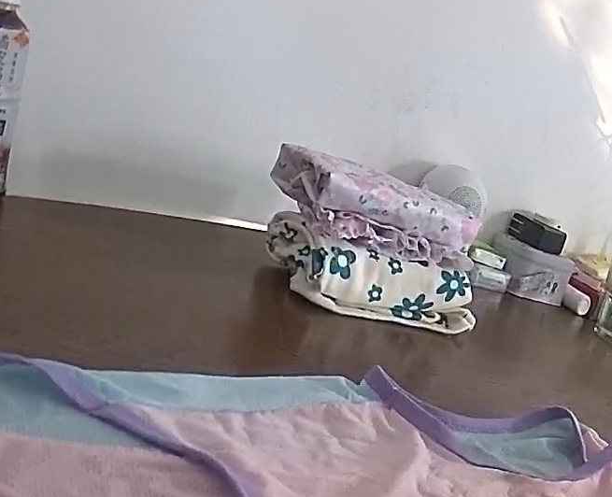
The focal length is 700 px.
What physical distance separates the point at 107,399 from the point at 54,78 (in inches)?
18.01

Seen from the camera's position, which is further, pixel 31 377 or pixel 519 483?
pixel 519 483

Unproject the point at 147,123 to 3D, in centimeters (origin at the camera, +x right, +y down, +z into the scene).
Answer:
(-16.3, -13.6, 72.1)

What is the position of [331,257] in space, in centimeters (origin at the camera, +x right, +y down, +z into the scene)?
(2.1, 0.7, 56.7)

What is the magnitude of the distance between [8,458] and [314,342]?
0.906ft

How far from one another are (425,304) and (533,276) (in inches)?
13.12

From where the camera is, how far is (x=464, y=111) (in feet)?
2.817

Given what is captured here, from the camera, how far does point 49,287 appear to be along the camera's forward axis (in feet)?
1.493

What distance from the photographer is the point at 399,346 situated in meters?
0.548

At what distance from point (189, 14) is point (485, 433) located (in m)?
0.512

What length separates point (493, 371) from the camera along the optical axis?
561 millimetres

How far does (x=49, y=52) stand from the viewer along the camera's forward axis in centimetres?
66.0

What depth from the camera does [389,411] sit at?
0.409m

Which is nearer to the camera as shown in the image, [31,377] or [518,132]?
[31,377]

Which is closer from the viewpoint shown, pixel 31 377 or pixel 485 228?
pixel 31 377

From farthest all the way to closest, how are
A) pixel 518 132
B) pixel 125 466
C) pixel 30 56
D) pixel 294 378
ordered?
pixel 518 132 → pixel 30 56 → pixel 294 378 → pixel 125 466

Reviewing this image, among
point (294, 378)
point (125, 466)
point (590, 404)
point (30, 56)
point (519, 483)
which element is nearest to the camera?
point (125, 466)

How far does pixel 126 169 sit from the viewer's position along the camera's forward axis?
2.388 feet

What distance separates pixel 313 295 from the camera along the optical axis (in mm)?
568

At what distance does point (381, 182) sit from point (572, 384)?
250 millimetres

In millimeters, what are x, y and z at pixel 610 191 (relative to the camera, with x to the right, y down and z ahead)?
(466, -103, 987)

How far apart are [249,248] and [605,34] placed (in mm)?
623

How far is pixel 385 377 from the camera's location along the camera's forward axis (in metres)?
0.423
